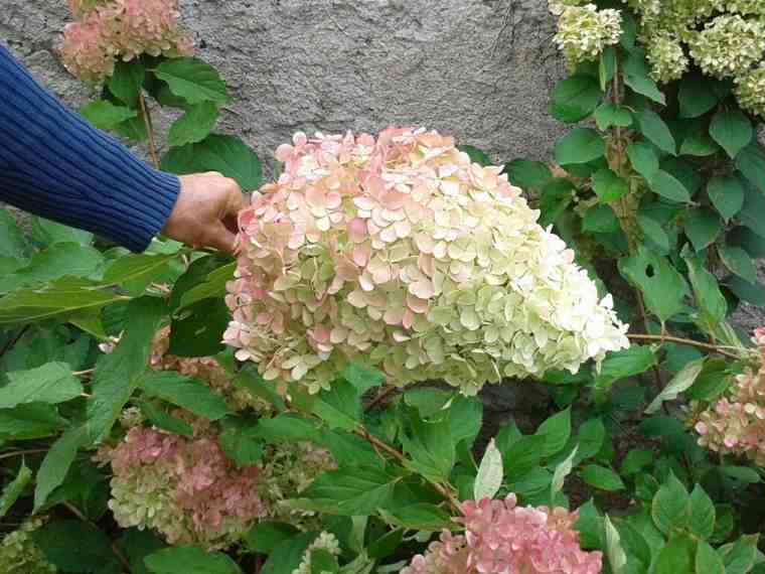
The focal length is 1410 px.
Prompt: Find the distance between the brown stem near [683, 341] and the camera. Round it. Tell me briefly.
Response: 1.3 m.

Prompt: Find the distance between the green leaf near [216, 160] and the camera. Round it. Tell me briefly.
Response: 1.6 m.

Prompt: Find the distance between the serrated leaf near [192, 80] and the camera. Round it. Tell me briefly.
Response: 1.6 m.

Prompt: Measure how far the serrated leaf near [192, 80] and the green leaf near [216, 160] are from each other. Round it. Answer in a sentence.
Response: My estimate is 0.1 m.

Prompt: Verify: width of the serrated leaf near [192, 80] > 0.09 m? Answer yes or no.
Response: no

